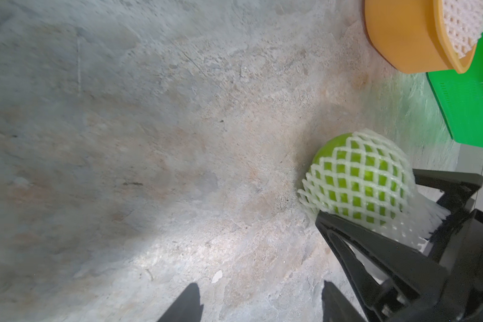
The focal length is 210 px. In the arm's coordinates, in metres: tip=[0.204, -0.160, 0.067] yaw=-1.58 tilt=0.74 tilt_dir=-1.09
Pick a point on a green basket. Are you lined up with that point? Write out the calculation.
Green basket: at (474, 96)
Going straight down, the gripper lands at: (211, 241)
Offset right in the picture ≈ 0.403 m
Offset up in the picture ≈ 0.122 m
Picture right, in the arm's axes = (cos(yaw), sin(yaw)) = (cos(-1.58), sin(-1.58)) = (-0.009, -1.000)
Picture up, in the arm's axes = (-sin(yaw), cos(yaw)) = (1.000, -0.009)
Move = offset right · picture right + offset up · picture up = 0.403 · (-0.009, -1.000) + 0.122 · (1.000, -0.009) = (0.118, -0.404) m
Goal = tip + move = (0.204, -0.160) + (0.118, -0.404) = (0.322, -0.564) m
Length of the move = √(0.118² + (-0.404)²) = 0.421 m
Lined up (within 0.02 m)? 0.421 ≥ 0.02, so no
